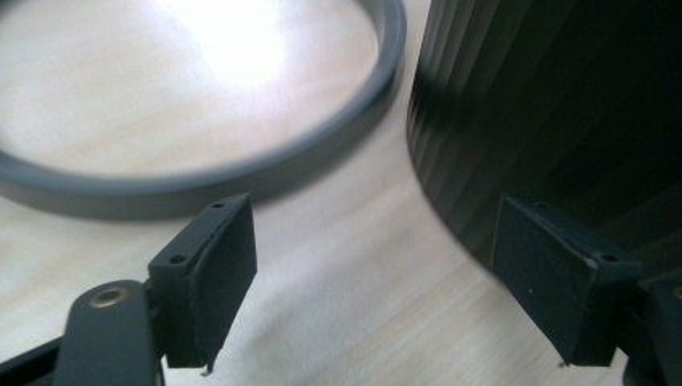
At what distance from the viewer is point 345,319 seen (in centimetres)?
13.3

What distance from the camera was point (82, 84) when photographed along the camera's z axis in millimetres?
185

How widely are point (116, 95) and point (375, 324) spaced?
17.4cm

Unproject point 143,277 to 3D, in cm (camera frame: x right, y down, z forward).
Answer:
(-7.7, 3.3, 13.5)

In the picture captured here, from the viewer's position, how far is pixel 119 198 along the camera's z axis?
13.6 cm

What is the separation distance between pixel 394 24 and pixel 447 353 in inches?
7.06

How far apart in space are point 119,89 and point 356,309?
168 mm

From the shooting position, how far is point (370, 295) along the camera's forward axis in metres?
0.139

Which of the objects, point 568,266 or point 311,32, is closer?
point 568,266

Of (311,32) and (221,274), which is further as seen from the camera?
(311,32)

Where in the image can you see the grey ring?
(240, 172)

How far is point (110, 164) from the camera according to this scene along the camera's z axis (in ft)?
0.526

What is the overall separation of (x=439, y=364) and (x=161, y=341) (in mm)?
99

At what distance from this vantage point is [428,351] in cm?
13.0

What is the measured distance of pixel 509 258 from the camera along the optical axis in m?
0.089

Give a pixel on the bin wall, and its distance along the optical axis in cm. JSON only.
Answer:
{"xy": [547, 103], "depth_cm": 9.2}

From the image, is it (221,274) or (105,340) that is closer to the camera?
(105,340)

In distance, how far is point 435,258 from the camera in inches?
5.88

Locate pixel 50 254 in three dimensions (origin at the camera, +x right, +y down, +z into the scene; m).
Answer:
(-0.115, 0.024, 0.137)
